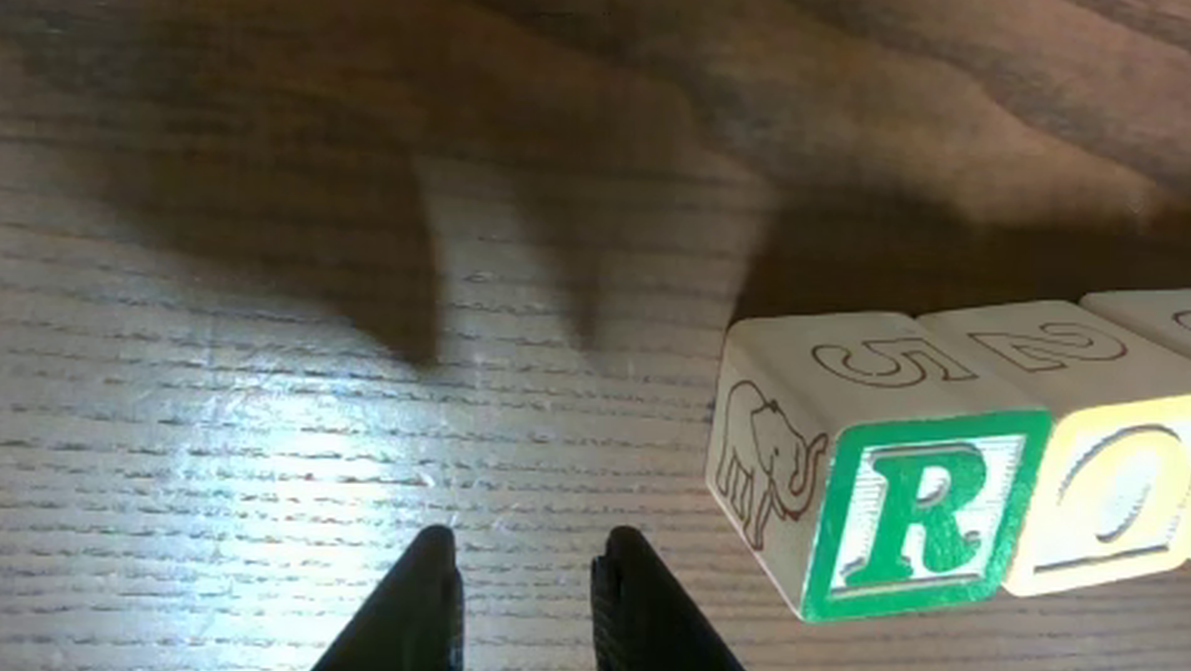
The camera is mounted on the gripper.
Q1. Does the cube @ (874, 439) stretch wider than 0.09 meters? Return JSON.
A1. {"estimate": false}

